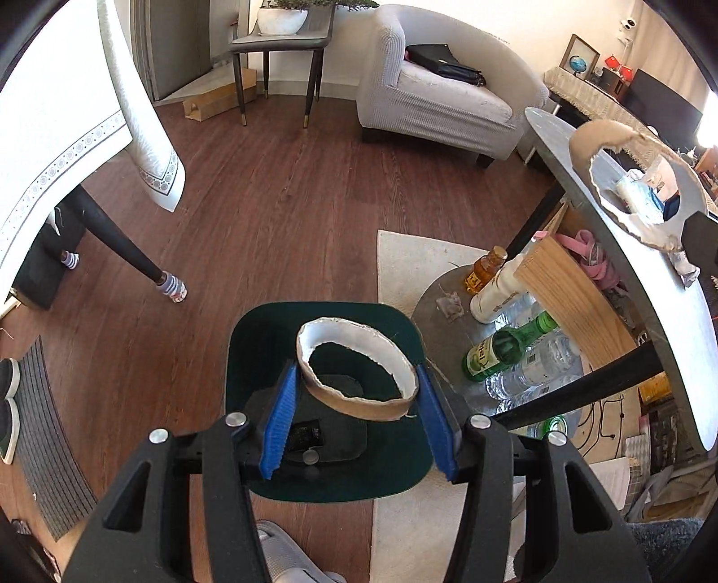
### Please compute the straight-line distance between the surface at (274, 414) and the surface at (581, 284). Reply in plain English.
I'd say 12.6 inches.

### Which one's further back, the surface at (581, 284) or the surface at (274, 414)? Reply in plain English.
My answer is the surface at (581, 284).

### Estimate depth: the surface at (268, 434). Reply in plain English.
Close to 2.9 inches.

